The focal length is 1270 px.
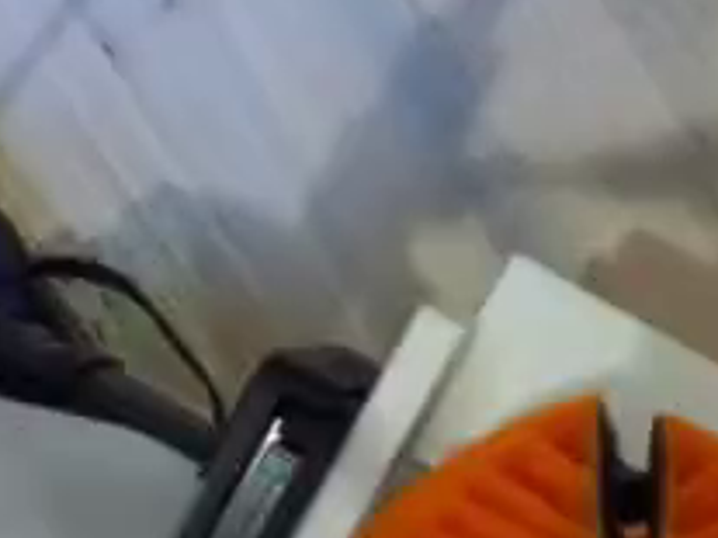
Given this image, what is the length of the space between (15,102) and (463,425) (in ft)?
0.852

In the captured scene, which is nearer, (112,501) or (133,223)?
(112,501)

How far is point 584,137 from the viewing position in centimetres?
38.2

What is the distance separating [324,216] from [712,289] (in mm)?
123

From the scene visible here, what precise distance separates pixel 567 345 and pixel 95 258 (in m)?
0.239

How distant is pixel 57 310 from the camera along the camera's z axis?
42.8cm

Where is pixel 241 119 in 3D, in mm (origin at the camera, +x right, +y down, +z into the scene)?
(-35, -46, 414)

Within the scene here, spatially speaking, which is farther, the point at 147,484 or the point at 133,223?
the point at 133,223

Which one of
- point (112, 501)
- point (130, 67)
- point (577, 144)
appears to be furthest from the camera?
point (130, 67)

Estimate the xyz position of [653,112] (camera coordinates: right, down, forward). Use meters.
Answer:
(0.088, -0.047, 0.375)

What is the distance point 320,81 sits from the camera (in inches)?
15.97

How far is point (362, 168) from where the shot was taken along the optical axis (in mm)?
404

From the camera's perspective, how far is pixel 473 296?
1.299 feet

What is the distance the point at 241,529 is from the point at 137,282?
22.1 cm

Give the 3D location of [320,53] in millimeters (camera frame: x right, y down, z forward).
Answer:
(-10, -66, 405)

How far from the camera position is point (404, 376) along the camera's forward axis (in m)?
0.218

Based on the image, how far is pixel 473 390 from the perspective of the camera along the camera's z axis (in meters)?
0.225

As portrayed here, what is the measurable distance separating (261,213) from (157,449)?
0.671ft

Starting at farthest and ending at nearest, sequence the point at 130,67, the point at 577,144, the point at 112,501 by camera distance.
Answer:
the point at 130,67 → the point at 577,144 → the point at 112,501

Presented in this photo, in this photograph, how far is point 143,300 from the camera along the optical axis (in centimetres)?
42.8

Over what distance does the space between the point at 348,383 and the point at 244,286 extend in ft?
0.647

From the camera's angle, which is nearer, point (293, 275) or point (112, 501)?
point (112, 501)

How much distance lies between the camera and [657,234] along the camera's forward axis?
0.377 metres
